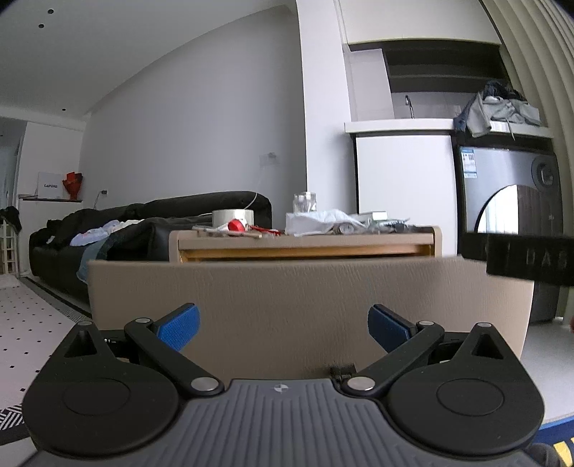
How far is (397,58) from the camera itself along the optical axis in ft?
4.512

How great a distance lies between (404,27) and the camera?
1148 mm

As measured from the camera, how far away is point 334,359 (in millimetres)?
169

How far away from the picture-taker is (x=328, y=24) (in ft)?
3.980

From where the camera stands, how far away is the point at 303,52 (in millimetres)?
1292

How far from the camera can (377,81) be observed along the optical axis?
1.367 m

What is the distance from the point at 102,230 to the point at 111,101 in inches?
97.04

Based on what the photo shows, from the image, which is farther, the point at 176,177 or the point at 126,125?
the point at 126,125

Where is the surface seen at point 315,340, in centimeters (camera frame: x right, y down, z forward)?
(2.1, 6.6, 16.9)

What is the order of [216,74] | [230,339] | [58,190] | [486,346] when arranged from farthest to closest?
[58,190]
[216,74]
[230,339]
[486,346]

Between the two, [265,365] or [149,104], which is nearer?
[265,365]

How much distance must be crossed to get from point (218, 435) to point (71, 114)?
481.5 cm

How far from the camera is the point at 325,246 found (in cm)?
38.0

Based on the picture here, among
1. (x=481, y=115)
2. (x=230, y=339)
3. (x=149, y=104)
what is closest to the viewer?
(x=230, y=339)

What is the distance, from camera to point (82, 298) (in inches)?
48.42

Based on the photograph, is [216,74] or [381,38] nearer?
[381,38]

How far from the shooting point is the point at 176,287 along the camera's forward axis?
0.169 meters

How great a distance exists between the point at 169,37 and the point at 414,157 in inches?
101.94

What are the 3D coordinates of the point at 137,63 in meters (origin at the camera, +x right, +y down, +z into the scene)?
(-1.688, -2.062, 2.263)

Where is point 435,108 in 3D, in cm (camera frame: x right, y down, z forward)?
(102.4, -89.3, 143.1)

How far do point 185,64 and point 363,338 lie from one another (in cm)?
291.1

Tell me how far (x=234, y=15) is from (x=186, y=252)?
253.2cm

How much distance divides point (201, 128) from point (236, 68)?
2.012 ft
